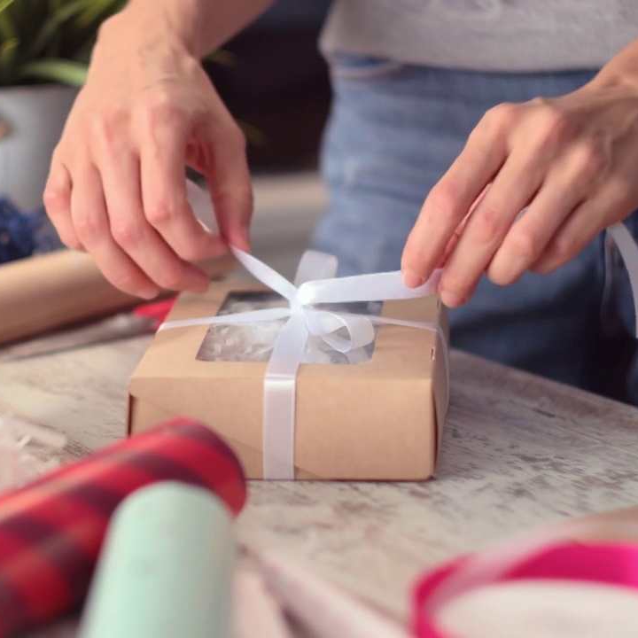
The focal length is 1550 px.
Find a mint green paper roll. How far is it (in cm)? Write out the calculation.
Position in the image: (164, 568)
Endpoints: (123, 637), (209, 492)
Size in the image = √((209 − 123)² + (637 − 492)²) = 169 px
Physical size ≈ 5.8 cm
Depth = focal length × physical size / size in the image = 1550 × 5.8 / 169 = 53.2 cm
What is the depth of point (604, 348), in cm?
101.1
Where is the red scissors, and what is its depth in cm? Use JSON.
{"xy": [92, 333], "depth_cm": 94.1}
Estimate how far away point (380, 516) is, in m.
0.676
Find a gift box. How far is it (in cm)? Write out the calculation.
Position in the image: (306, 371)
Endpoints: (142, 360), (448, 385)
Size in the image = √((448 − 142)² + (385 − 360)²) = 307 px
Physical size ≈ 14.0 cm
Depth = focal length × physical size / size in the image = 1550 × 14.0 / 307 = 70.7 cm
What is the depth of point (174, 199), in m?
0.766
